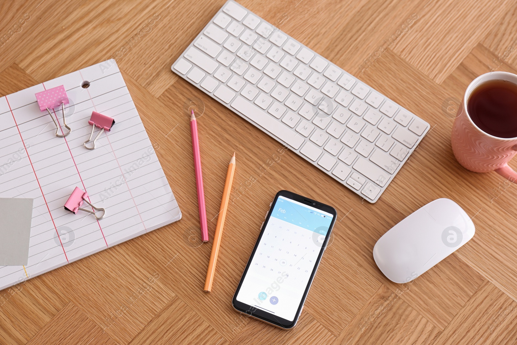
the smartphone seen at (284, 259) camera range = 21.8 inches
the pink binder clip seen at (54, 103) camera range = 23.6 inches
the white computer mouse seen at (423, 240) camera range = 21.0 inches
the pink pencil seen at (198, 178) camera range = 22.9 inches
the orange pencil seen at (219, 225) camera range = 22.4 inches
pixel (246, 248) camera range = 22.4 inches
